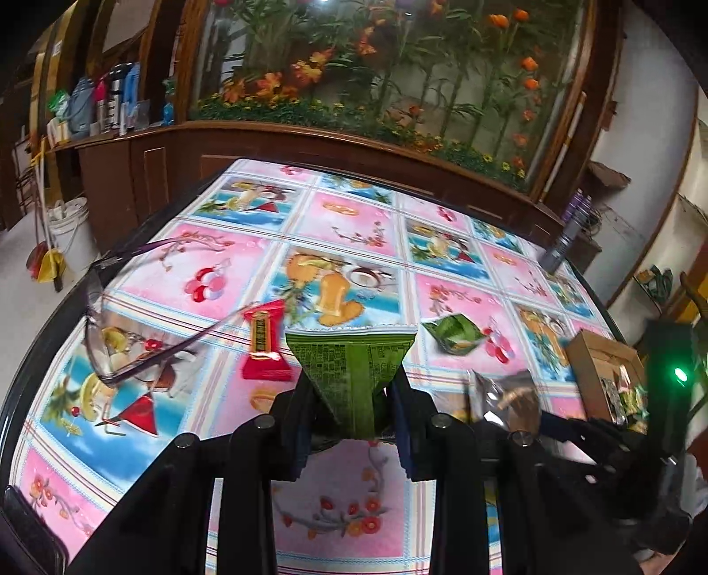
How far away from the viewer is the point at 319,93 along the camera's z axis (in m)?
0.910

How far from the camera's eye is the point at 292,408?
0.274ft

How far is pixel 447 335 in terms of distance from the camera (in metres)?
0.215

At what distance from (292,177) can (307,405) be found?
0.413m

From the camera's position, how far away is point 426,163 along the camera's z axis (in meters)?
1.063

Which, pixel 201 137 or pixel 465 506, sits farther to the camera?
pixel 201 137

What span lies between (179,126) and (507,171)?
5.183 feet

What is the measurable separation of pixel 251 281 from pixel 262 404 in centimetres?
12.1

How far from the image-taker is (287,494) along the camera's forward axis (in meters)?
0.123

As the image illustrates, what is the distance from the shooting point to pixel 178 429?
0.130m

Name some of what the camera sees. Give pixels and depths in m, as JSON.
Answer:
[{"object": "green snack packet", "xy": [352, 376], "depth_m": 0.099}, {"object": "red snack packet", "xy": [266, 341], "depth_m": 0.176}, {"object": "small green packet", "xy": [454, 334], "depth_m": 0.213}, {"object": "flower display", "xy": [376, 89], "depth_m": 0.909}]

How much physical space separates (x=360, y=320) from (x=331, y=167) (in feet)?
3.353

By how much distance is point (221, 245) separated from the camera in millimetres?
267

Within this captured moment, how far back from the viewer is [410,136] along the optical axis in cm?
103.7

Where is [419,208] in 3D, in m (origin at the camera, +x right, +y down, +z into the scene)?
(0.116, -0.157, 0.451)

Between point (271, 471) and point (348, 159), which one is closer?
point (271, 471)

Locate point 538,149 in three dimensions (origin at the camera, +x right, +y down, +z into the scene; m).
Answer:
(0.976, -0.782, 1.030)

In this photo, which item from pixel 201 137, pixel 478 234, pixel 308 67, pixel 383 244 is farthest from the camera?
pixel 201 137
